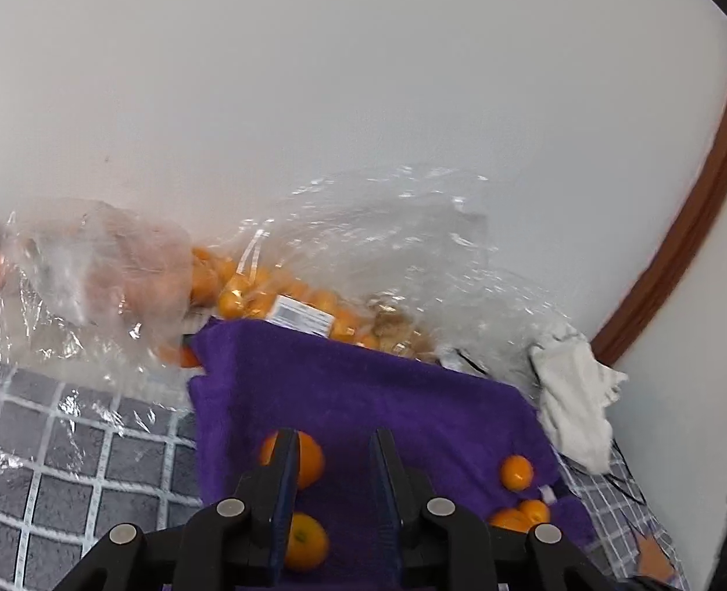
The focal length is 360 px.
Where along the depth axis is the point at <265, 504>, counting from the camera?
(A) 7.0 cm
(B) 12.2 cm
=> (A)
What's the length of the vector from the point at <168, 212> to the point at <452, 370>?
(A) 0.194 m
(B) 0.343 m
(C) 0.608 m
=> (B)
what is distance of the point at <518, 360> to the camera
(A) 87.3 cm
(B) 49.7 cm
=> (B)
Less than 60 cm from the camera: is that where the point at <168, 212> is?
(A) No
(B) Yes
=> (B)
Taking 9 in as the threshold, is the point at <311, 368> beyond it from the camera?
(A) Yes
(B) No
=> (A)
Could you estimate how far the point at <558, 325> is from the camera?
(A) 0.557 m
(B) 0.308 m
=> (A)
